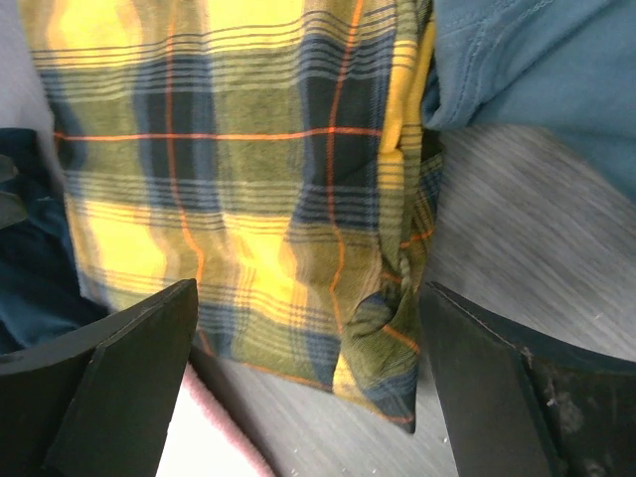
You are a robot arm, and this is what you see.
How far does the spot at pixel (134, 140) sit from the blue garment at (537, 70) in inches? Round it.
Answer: 7
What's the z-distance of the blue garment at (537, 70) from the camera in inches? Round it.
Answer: 5
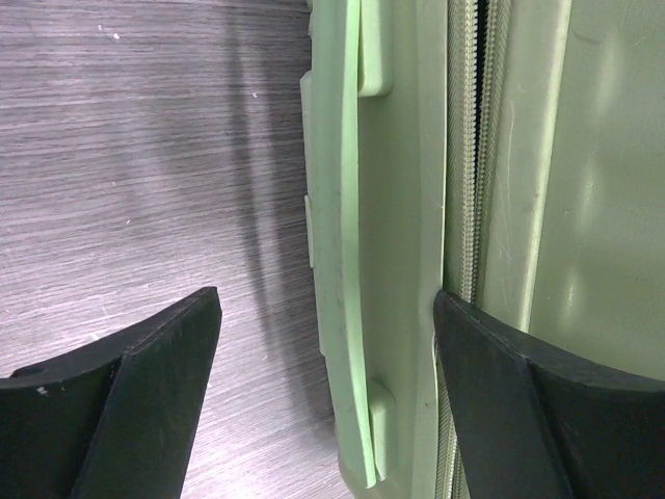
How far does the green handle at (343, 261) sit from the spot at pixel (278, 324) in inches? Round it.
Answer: 5
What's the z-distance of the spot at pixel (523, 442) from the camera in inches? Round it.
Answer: 3
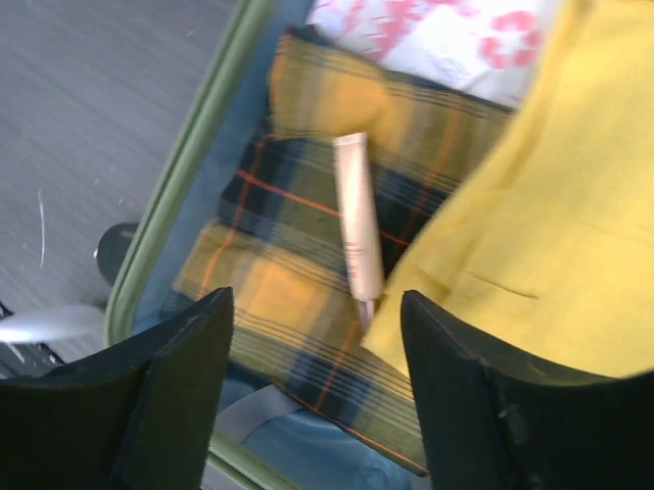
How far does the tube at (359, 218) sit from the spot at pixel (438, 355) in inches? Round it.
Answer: 6
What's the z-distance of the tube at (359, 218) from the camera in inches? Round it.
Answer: 9
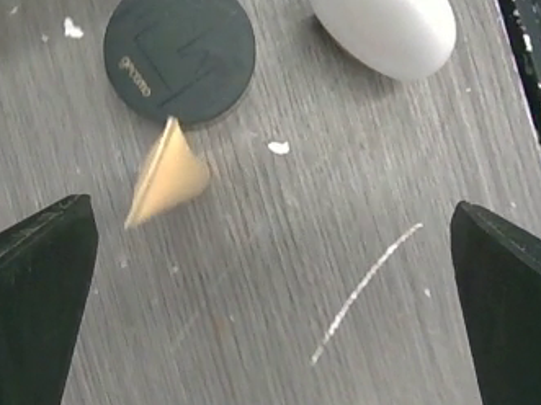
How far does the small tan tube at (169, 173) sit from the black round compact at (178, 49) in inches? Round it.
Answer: 4
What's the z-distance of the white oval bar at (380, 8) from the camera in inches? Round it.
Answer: 8
